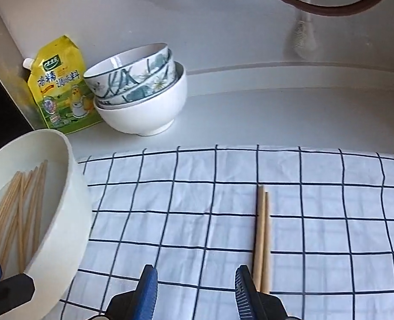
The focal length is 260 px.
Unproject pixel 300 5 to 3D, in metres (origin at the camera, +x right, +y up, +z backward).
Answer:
(0.121, 0.194, -0.262)

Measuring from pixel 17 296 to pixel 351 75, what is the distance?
506 mm

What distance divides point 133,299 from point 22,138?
14.47 inches

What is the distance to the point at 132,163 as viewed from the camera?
1.096 feet

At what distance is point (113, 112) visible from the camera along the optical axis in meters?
0.32

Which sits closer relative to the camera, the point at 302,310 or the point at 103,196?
the point at 302,310

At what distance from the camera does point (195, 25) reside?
1.205 ft

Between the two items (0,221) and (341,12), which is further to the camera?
(0,221)

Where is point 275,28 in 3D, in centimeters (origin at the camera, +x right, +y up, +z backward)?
(11.7, 20.8, -35.8)

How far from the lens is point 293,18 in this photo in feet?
1.12

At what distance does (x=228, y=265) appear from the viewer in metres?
0.23

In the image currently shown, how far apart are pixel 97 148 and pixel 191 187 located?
199 millimetres

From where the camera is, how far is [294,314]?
18.0 cm

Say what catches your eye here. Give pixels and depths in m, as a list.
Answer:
- checked cloth (365, 264): 0.193 m

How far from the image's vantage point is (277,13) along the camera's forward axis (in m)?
0.34

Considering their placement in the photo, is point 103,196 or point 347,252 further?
point 103,196

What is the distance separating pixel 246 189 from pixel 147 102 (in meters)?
0.16

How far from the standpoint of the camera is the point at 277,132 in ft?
1.13
